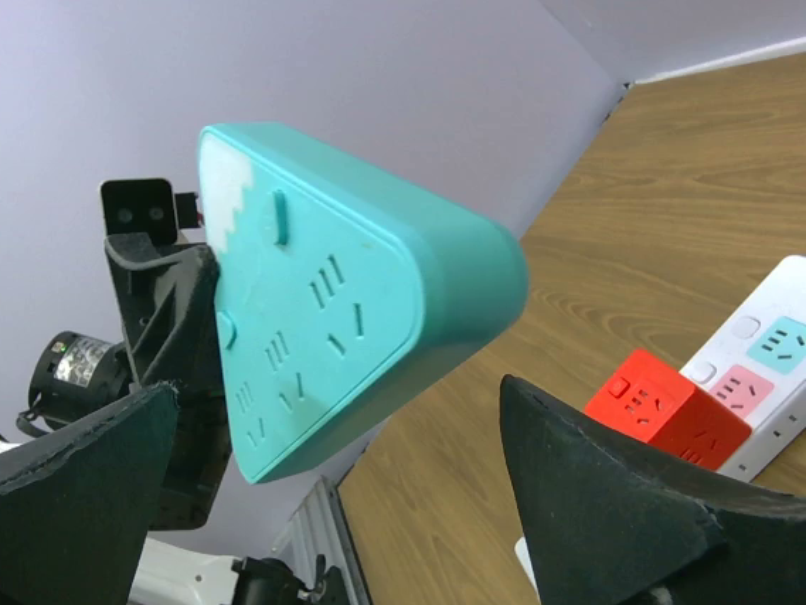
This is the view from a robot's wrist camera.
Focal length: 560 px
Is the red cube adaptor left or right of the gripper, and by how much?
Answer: Right by 18.6 centimeters.
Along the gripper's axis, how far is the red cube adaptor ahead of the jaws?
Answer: Approx. 10.1 centimeters.
